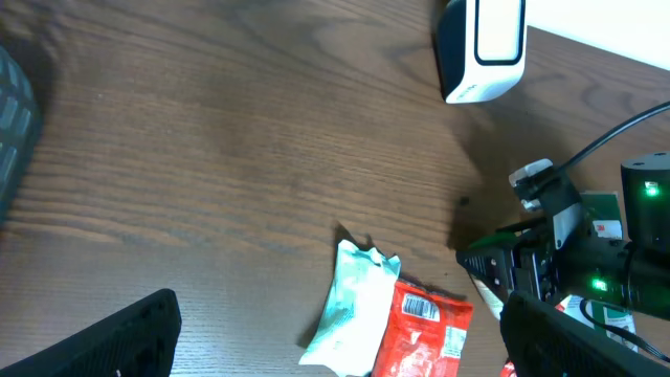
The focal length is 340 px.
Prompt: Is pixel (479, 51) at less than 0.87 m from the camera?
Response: yes

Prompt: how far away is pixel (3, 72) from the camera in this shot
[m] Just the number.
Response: 0.236

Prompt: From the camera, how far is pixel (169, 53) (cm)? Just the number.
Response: 34.4

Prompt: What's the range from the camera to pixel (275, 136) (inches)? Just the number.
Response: 14.5

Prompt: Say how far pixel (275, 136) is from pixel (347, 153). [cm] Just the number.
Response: 8.2

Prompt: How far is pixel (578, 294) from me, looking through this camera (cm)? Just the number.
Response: 30.0

